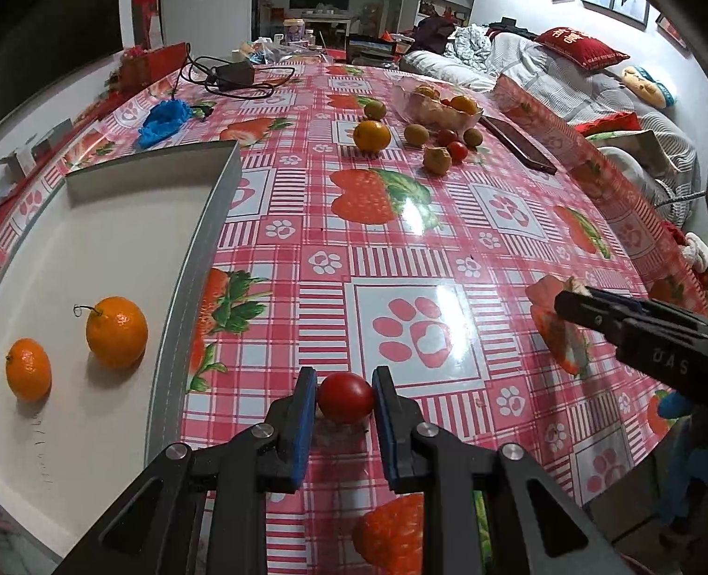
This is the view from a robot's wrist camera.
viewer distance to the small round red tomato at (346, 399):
4 inches
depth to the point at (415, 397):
5 inches
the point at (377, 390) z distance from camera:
4 inches
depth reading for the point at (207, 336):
5 inches
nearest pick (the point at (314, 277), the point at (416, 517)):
the point at (416, 517)
